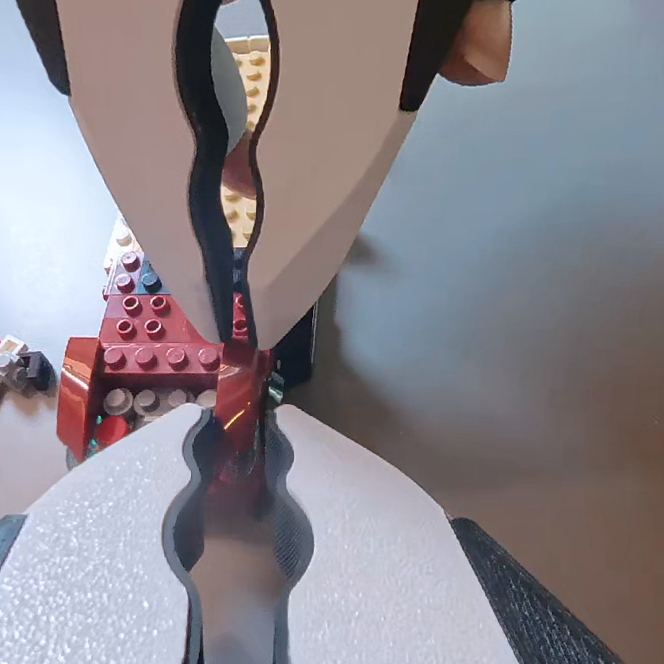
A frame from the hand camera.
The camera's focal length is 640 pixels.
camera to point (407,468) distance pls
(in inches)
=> 7 inches
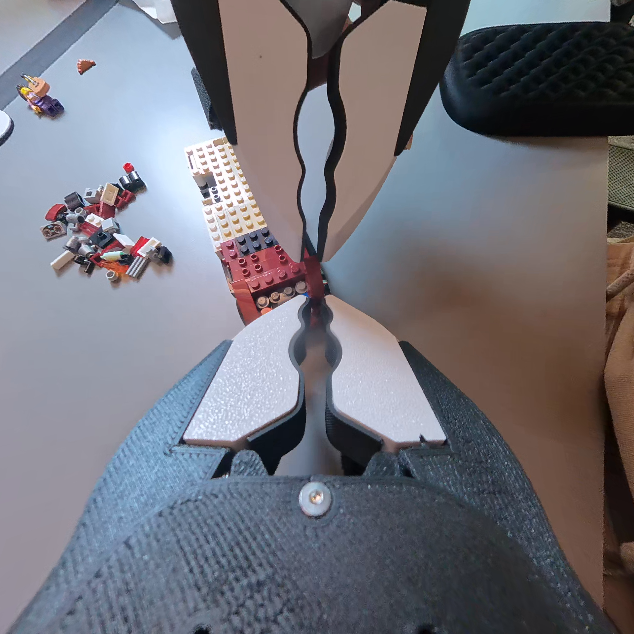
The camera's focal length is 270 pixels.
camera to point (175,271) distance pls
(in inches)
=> 8 inches
